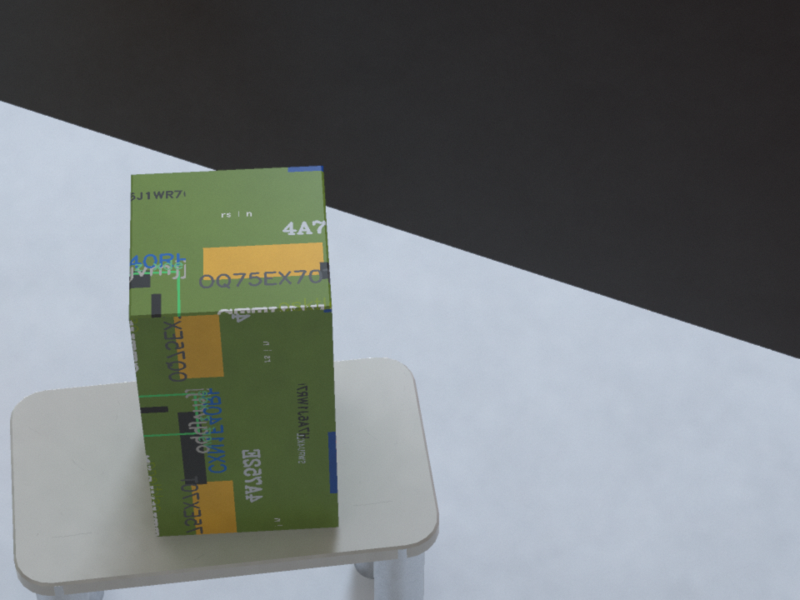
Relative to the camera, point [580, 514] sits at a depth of 1076 millimetres.
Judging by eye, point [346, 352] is 1142 millimetres from the camera.
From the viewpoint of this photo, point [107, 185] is 1218 millimetres away.
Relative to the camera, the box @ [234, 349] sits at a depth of 830 millimetres.
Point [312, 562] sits 904 millimetres from the camera.
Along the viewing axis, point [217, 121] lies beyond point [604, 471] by 1324 millimetres.
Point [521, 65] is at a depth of 2474 millimetres.
